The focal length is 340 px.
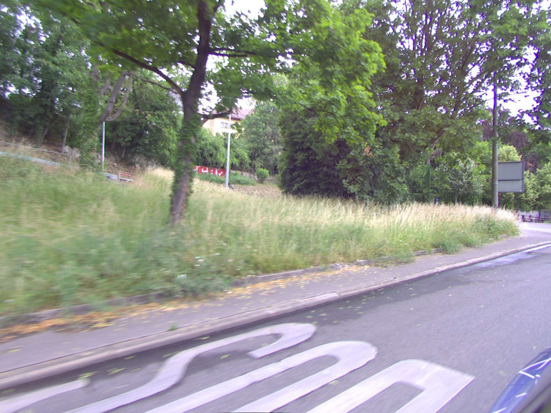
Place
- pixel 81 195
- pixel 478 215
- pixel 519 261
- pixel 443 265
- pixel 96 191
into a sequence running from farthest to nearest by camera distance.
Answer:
pixel 478 215 → pixel 96 191 → pixel 81 195 → pixel 519 261 → pixel 443 265

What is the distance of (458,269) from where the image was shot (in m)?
9.12

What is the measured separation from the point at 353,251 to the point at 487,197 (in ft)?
195

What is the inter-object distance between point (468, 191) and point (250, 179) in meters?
34.1

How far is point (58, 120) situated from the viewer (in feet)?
113

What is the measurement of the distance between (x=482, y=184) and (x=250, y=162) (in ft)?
128

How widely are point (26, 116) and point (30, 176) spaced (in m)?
27.3

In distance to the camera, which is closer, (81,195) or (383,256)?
(383,256)

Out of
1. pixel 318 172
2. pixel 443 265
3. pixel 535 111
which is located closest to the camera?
pixel 443 265

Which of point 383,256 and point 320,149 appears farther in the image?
point 320,149

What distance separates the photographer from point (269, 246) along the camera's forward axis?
7696 mm

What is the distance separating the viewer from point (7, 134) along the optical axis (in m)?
31.1

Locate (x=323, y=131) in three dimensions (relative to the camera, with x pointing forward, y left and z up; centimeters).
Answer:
(1369, -188, 286)

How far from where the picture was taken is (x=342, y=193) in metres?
27.5

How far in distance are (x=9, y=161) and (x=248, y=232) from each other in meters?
12.9

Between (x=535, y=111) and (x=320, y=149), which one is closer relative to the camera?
(x=535, y=111)

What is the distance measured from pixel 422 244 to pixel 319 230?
4096 mm

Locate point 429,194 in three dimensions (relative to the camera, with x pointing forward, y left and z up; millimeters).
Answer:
(59216, -25850, 1948)

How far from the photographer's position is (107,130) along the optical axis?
40.9m

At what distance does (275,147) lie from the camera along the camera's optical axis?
218 ft

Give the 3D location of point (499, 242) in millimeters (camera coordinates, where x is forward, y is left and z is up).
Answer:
(14788, -9274, -1415)

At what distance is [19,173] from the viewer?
14146 millimetres

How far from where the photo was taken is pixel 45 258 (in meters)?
5.20
